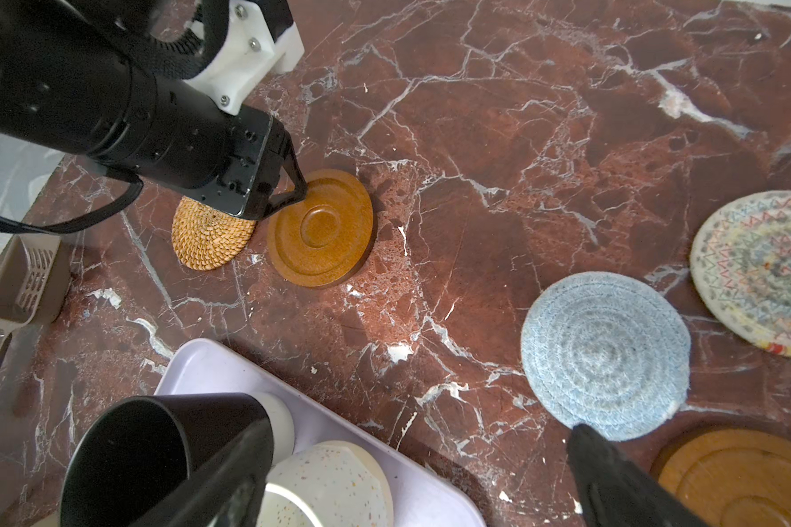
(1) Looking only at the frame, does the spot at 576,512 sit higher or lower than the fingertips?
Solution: lower
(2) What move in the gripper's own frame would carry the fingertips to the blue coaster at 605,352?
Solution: 0.135 metres to the right, then 0.058 metres down, then 0.098 metres forward
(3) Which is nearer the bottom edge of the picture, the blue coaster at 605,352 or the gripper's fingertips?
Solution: the gripper's fingertips
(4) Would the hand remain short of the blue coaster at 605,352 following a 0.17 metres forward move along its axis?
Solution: nope
